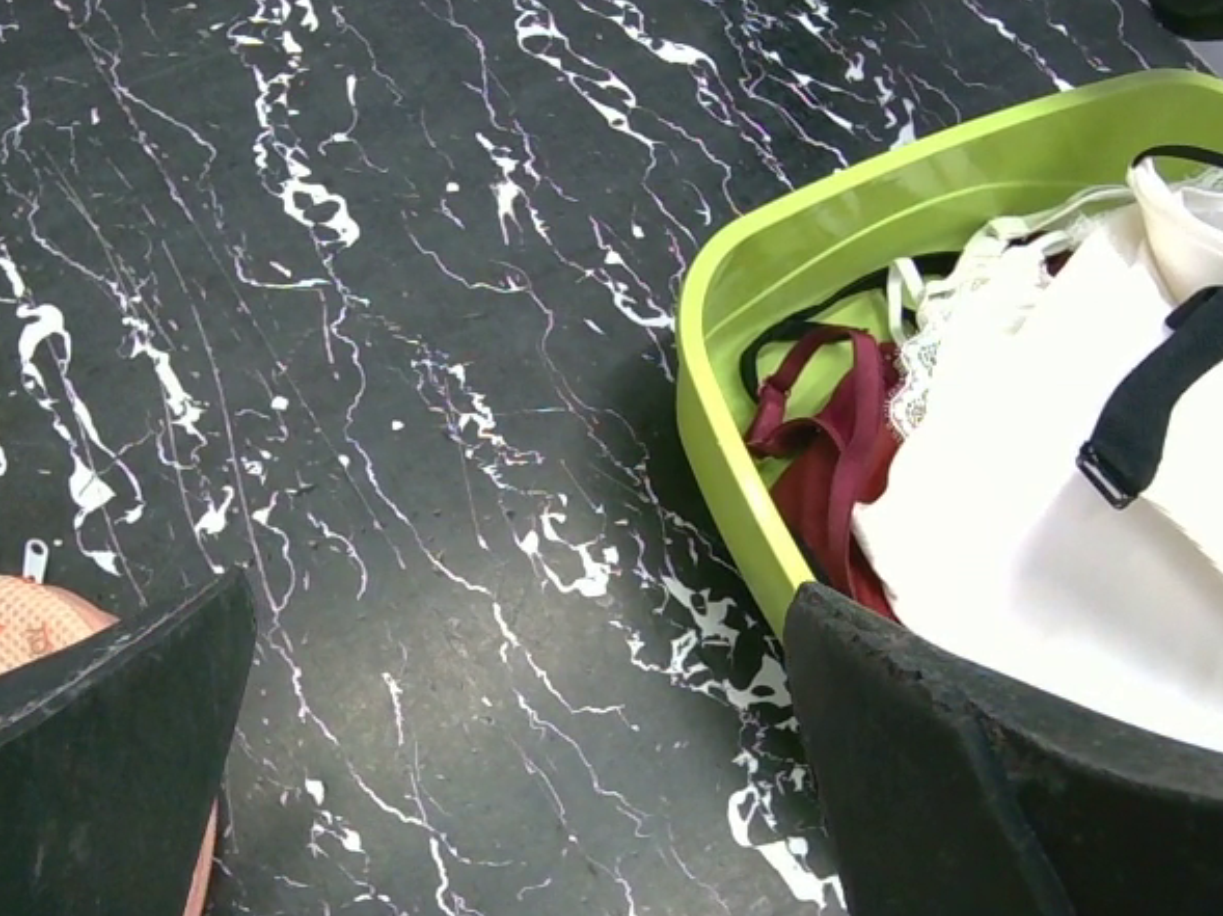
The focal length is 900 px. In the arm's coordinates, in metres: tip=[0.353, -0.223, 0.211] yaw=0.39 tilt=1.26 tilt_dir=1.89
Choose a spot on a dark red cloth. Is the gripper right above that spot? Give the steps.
Dark red cloth: at (837, 443)
Where the gripper would land: (414, 741)
Offset right in the image ≈ 0.153 m
Offset up in the image ≈ 0.108 m
Image right, in the arm's axes = (cos(yaw), sin(yaw)) = (cos(0.39), sin(0.39)) = (0.925, 0.380)
Image up, in the arm's axes = (-sin(yaw), cos(yaw)) = (-0.380, 0.925)
Move = offset right × image right + offset up × image up = 0.153 × (0.925, 0.380) + 0.108 × (-0.380, 0.925) = (0.100, 0.158) m
Target = tip + move = (0.353, -0.223) + (0.100, 0.158) = (0.453, -0.065) m
Length of the move = √(0.100² + 0.158²) = 0.187 m
Lined up (within 0.02 m)? 0.187 ≥ 0.02, so no
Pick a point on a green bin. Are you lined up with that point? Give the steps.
Green bin: at (1003, 163)
Where the gripper would land: (414, 741)
Offset right in the image ≈ 0.252 m
Offset up in the image ≈ 0.255 m
Image right, in the arm's axes = (cos(yaw), sin(yaw)) = (cos(0.39), sin(0.39)) = (0.925, 0.380)
Image up, in the arm's axes = (-sin(yaw), cos(yaw)) = (-0.380, 0.925)
Move = offset right × image right + offset up × image up = 0.252 × (0.925, 0.380) + 0.255 × (-0.380, 0.925) = (0.136, 0.332) m
Target = tip + move = (0.353, -0.223) + (0.136, 0.332) = (0.489, 0.109) m
Length of the move = √(0.136² + 0.332²) = 0.359 m
Lined up (within 0.02 m)? 0.359 ≥ 0.02, so no
